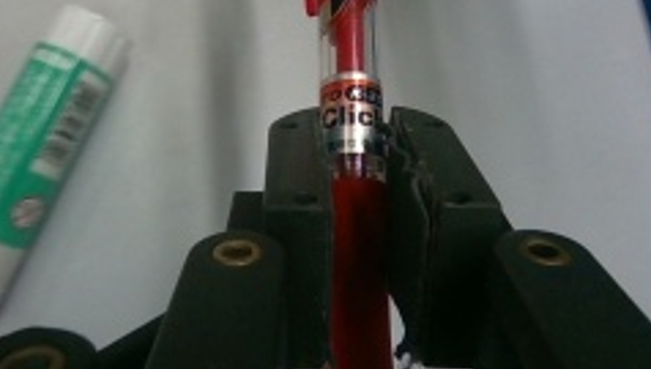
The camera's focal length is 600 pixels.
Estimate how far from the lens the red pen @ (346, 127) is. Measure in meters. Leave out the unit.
0.093

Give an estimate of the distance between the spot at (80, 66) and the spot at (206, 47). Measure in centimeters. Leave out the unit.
4.4

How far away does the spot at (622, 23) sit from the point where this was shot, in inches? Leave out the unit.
8.4

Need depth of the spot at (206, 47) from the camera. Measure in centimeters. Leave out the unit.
19.6

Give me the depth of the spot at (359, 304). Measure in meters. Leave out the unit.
0.091

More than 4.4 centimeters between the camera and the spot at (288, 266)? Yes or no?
Yes

